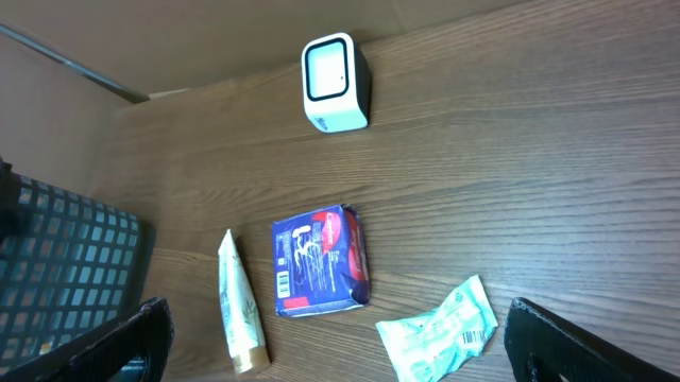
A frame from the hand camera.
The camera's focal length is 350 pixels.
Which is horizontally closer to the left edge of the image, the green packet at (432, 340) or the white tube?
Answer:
the white tube
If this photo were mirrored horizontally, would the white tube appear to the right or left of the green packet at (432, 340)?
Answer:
right
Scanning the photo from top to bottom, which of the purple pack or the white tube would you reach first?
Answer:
the purple pack
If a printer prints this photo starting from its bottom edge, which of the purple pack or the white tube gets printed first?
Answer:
the white tube
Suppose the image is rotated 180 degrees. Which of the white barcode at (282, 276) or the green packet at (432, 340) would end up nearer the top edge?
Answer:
the green packet
